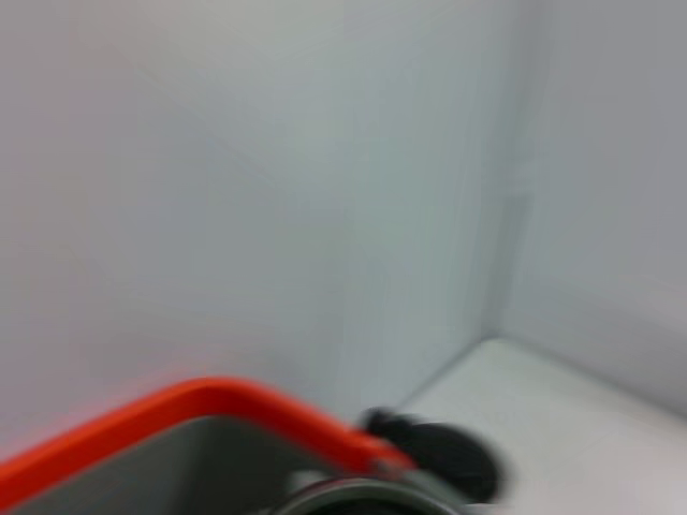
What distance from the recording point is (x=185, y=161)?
0.369m

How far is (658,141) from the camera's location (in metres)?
0.732

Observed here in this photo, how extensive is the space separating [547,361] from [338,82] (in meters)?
0.539

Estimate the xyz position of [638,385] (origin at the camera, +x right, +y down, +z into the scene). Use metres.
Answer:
(0.374, 0.154, 0.819)

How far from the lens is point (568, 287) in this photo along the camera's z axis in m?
0.836

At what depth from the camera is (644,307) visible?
31.20 inches

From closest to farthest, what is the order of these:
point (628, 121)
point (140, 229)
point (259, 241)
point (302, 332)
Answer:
point (140, 229) < point (259, 241) < point (302, 332) < point (628, 121)

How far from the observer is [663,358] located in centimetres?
79.8

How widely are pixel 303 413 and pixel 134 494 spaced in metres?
0.111

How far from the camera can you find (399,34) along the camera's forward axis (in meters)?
0.514

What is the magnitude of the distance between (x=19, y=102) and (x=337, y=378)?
387 millimetres

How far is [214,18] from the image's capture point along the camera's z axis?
356 mm

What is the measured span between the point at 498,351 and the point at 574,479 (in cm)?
22.8

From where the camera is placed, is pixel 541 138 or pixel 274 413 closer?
pixel 274 413

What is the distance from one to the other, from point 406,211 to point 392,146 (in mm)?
80

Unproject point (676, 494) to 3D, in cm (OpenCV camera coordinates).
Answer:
(33.8, 23.2, 65.6)

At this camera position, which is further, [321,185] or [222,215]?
[321,185]

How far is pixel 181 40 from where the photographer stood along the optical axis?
13.50 inches

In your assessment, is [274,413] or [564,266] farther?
[564,266]

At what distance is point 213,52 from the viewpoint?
36.2cm

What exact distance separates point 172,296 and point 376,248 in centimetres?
23.8

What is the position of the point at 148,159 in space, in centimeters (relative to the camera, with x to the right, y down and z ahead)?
(-9.9, -5.4, 34.7)

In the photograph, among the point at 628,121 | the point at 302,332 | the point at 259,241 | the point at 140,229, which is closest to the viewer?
the point at 140,229
